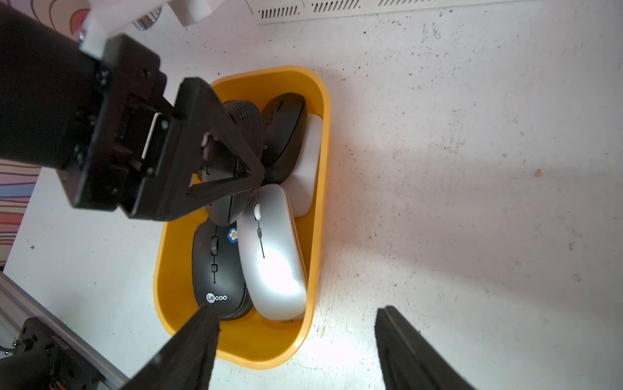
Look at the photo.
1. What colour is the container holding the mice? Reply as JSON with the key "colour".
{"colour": "yellow"}
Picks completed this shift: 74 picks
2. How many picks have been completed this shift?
74 picks have been completed this shift.
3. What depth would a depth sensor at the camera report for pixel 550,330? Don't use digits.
seven inches
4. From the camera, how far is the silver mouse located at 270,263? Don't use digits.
seven inches
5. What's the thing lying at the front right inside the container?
It's a computer mouse with a scroll wheel.
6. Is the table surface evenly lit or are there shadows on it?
Soft shadows, mostly even light
